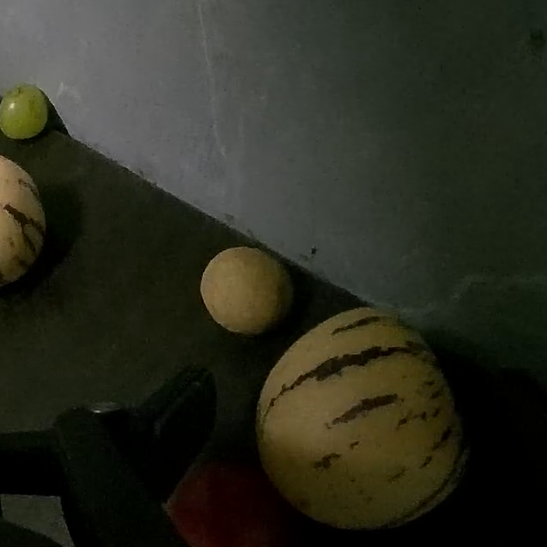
Is the striped yellow melon closest to the right or left edge of the photo?
Answer:
right
Does the striped yellow melon appear somewhere other than left of the photo's centre?
Answer:
yes
